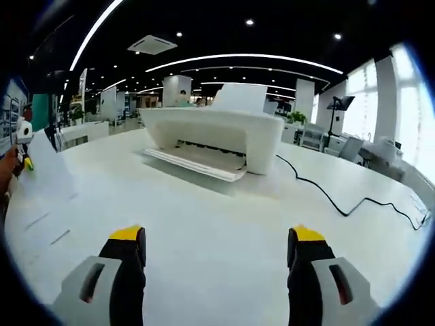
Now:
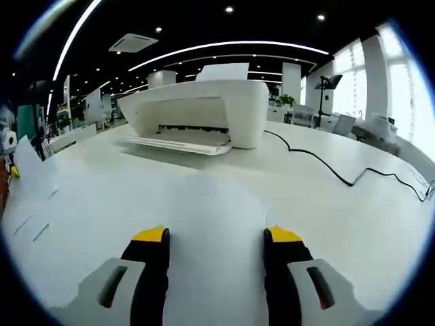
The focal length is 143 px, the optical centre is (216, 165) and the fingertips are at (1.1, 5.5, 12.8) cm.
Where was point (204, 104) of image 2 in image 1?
[226, 130]
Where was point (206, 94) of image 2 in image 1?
[228, 124]
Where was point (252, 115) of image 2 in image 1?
[268, 148]
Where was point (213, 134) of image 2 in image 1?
[230, 157]
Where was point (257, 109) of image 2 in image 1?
[274, 143]
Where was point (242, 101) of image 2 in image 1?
[261, 135]
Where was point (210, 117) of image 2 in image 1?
[229, 141]
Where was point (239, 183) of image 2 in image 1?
[252, 209]
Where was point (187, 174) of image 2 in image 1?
[208, 197]
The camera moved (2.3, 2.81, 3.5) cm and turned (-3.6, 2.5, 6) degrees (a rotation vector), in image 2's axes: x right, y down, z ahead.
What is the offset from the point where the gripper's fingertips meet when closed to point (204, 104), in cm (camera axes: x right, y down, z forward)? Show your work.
In image 1: (226, 130)
Lens distortion: too large to triangulate
Depth ≈ 29.1 cm
Right of the camera ≈ -2.6 cm
Down from the camera ≈ -13.1 cm
From the fingertips = (right, down, depth) - fingertips = (-2.6, -13.1, 29.1) - (1.1, 5.5, 12.8) = (-3.7, -18.6, 16.3) cm
Is that point where the fingertips would close? no
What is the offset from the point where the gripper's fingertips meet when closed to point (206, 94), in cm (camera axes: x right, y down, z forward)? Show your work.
In image 1: (228, 124)
Lens distortion: too large to triangulate
Depth ≈ 23.7 cm
Right of the camera ≈ -1.8 cm
Down from the camera ≈ -12.8 cm
From the fingertips = (right, down, depth) - fingertips = (-1.8, -12.8, 23.7) - (1.1, 5.5, 12.8) = (-2.9, -18.3, 10.9) cm
Is that point where the fingertips would close? no
